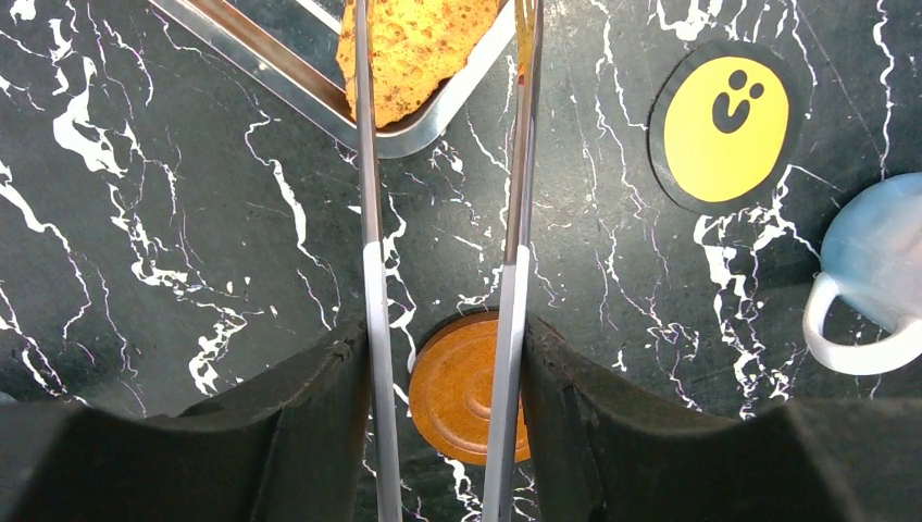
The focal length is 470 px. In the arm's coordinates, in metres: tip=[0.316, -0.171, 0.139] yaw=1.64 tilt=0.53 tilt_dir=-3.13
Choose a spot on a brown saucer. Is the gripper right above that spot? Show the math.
Brown saucer: at (452, 372)
Spot straight below the gripper: (441, 222)
Gap right in the picture ~ 0.006 m
Gap up in the picture ~ -0.092 m
Picture right, in the arm's axes = (cos(yaw), sin(yaw)) = (cos(1.64), sin(1.64)) = (-0.069, 0.998)
Picture up, in the arm's axes = (-sin(yaw), cos(yaw)) = (-0.998, -0.069)
Move = gap right * picture right + gap up * picture up = 0.006 * (-0.069, 0.998) + (-0.092) * (-0.998, -0.069) = (0.091, 0.012) m
Goal = tip + move = (0.316, -0.171) + (0.091, 0.012) = (0.407, -0.159) m
Length of the move = sqrt(0.091**2 + 0.012**2) = 0.092 m
Lined up (within 0.02 m)? 0.092 >= 0.02, so no
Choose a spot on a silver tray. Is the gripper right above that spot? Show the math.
Silver tray: at (273, 35)
Spot straight below the gripper: (441, 222)
Gap right in the picture ~ -0.082 m
Gap up in the picture ~ 0.096 m
Picture right, in the arm's axes = (cos(yaw), sin(yaw)) = (cos(1.64), sin(1.64)) = (-0.069, 0.998)
Picture up, in the arm's axes = (-sin(yaw), cos(yaw)) = (-0.998, -0.069)
Move = gap right * picture right + gap up * picture up = -0.082 * (-0.069, 0.998) + 0.096 * (-0.998, -0.069) = (-0.090, -0.088) m
Goal = tip + move = (0.316, -0.171) + (-0.090, -0.088) = (0.226, -0.259) m
Length of the move = sqrt((-0.090)**2 + (-0.088)**2) = 0.126 m
Lined up (within 0.02 m)? 0.126 >= 0.02, so no
